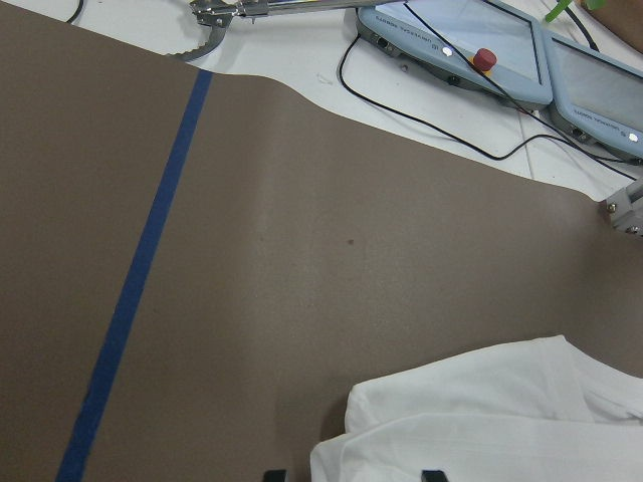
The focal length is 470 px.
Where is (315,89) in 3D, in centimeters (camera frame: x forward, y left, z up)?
(54.0, 0.7, 17.8)

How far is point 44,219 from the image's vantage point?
248mm

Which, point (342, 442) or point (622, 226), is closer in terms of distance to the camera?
point (342, 442)

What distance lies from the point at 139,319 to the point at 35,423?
62 millimetres

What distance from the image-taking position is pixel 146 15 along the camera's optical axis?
1.650ft

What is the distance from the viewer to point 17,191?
250 mm

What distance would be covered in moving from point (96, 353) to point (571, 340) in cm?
31.0

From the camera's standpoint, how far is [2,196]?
0.25m

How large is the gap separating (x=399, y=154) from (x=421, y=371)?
17.5cm

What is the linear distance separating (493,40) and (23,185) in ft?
2.17

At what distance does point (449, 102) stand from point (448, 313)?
1.300 feet

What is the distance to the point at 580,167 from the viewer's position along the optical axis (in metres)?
0.65

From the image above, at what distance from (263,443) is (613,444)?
0.753ft

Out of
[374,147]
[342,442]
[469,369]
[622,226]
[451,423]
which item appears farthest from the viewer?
[622,226]

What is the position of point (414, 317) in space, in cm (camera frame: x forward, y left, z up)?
(29.9, -5.9, -4.8)

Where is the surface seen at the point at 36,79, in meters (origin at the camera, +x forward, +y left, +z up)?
(0.290, 0.178, 0.102)

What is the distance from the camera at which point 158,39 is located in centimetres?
49.2

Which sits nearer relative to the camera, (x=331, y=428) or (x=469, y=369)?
(x=331, y=428)

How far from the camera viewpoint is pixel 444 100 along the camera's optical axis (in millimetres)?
618

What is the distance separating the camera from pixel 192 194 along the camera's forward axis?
0.29m

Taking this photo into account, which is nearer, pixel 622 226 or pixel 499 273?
pixel 499 273

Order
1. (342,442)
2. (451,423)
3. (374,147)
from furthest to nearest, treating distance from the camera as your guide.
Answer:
(374,147) → (451,423) → (342,442)

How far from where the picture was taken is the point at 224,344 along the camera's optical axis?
0.25 meters
